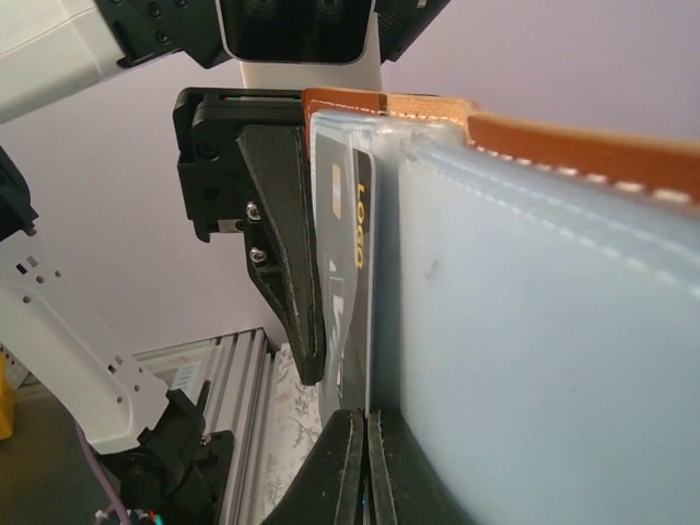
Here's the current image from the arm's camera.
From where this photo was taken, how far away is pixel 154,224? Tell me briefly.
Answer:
That's 0.678 m.
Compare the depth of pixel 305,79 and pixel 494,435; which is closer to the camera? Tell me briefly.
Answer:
Pixel 494,435 is closest.
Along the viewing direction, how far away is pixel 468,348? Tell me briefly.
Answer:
I'd say 0.068 m.
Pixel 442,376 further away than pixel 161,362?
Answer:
No.
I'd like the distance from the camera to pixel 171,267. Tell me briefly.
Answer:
About 0.714 m.
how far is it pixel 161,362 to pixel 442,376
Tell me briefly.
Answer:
Somewhere around 0.764 m.
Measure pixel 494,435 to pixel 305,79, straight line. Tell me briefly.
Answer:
About 0.135 m.
